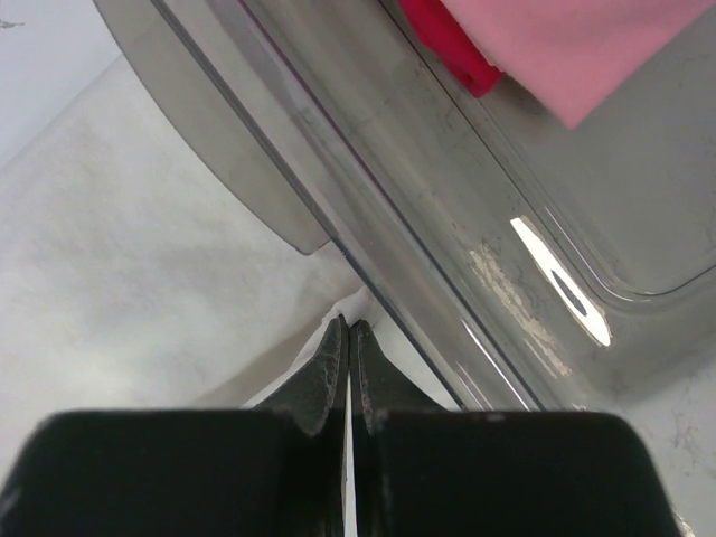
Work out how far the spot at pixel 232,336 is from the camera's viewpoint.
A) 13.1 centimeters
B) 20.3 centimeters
B)

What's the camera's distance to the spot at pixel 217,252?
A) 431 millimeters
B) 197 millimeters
B)

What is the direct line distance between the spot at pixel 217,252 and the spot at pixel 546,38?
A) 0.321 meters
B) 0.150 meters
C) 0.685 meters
B)

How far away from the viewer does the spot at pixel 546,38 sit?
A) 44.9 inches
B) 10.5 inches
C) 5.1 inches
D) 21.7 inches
C)

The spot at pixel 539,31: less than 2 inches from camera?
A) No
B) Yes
A)

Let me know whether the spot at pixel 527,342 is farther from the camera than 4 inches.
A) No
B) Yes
B)

